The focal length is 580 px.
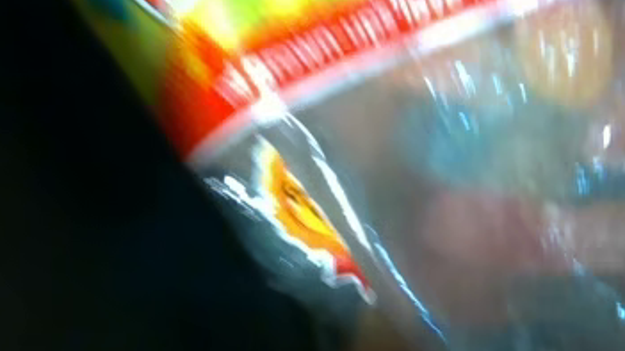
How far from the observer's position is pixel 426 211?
9.4 cm

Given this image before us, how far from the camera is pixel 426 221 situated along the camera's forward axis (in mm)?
94

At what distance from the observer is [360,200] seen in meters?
0.094

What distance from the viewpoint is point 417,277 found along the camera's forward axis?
0.314 ft

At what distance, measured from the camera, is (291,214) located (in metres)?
0.096

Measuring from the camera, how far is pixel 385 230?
0.311ft

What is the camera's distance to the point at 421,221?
9.4 centimetres
